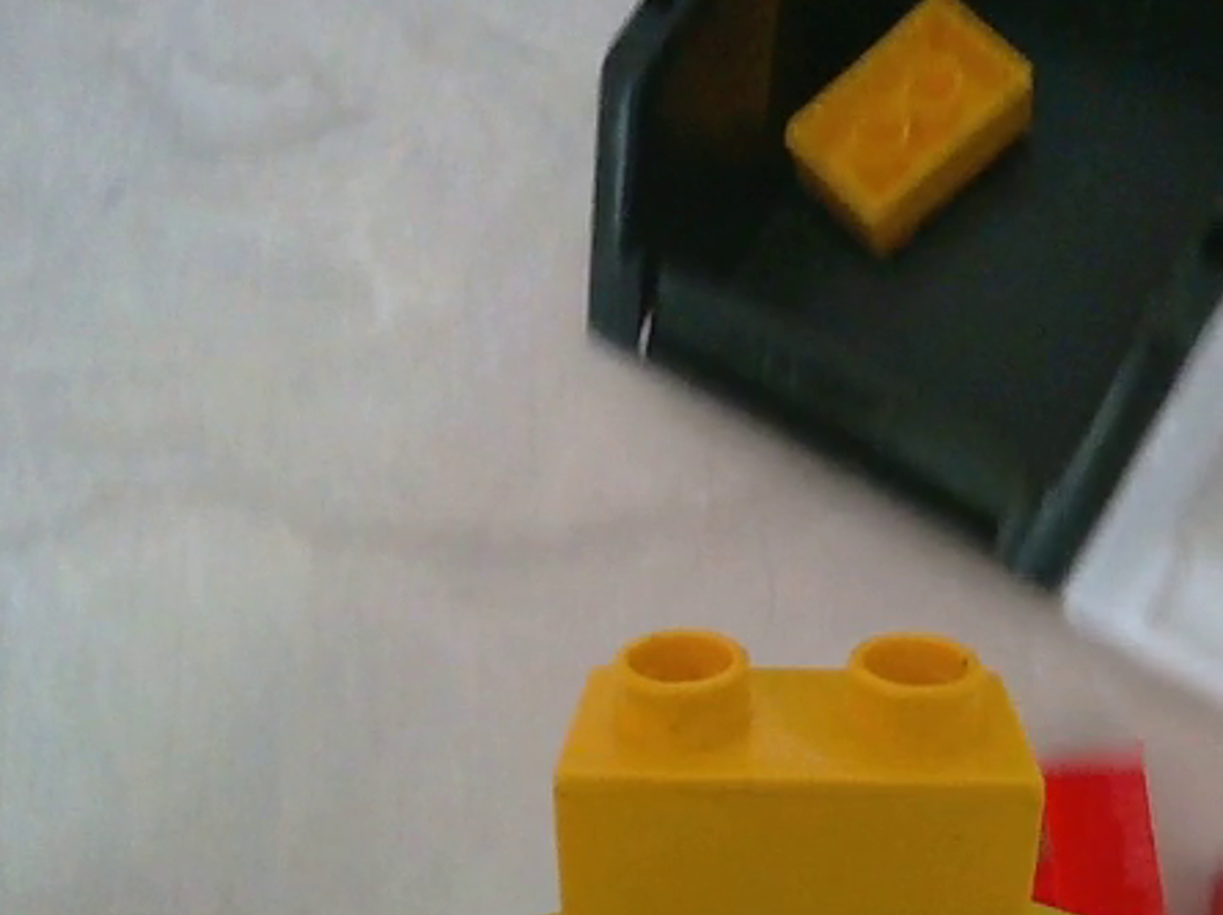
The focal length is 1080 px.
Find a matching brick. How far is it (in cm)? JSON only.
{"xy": [911, 122], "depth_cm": 24.9}
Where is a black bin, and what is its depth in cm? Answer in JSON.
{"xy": [1086, 309], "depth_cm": 25.1}
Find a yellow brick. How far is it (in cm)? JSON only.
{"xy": [798, 913], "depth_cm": 7.4}
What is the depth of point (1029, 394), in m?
0.25
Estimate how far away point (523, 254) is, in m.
0.29
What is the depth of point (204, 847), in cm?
27.9
